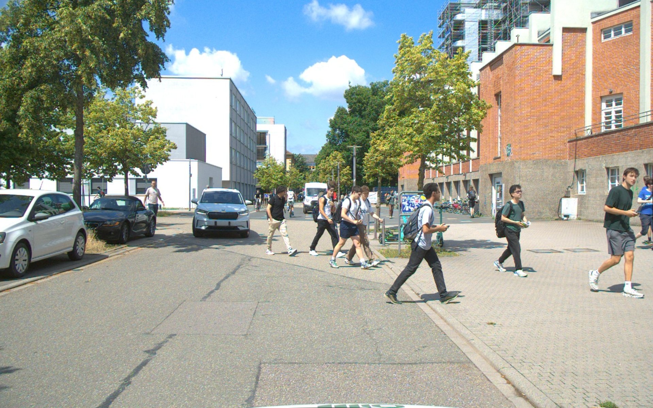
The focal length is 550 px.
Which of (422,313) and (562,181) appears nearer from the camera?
(422,313)

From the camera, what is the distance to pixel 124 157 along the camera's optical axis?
34357 mm

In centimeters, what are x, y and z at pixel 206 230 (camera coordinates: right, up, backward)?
(-417, -93, -1821)

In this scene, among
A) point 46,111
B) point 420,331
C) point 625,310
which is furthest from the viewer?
point 46,111

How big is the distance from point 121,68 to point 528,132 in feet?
71.2

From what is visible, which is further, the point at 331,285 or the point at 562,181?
the point at 562,181

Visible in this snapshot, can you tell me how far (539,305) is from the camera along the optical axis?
791 centimetres

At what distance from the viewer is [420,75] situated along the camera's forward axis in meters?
14.7

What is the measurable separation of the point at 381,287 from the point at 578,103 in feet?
79.7

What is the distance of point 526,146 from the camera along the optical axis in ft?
96.2

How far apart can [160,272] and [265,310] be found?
399 cm

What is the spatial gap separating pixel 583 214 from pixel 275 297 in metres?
23.5

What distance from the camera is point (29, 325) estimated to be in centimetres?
649

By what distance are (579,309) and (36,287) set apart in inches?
329

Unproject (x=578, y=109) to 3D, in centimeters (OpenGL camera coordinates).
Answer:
(1324, 465, -2947)

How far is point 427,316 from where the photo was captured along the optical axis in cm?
740

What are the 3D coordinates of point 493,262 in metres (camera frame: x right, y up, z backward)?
(3.78, -1.38, -12.85)

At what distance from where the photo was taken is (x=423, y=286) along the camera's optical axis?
9792 mm

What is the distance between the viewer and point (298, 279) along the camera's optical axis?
408 inches

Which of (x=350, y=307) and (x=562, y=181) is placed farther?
(x=562, y=181)

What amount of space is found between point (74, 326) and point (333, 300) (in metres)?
3.54

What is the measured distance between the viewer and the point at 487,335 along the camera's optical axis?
6275 mm

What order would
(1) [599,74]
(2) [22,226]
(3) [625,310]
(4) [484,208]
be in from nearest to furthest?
1. (3) [625,310]
2. (2) [22,226]
3. (1) [599,74]
4. (4) [484,208]
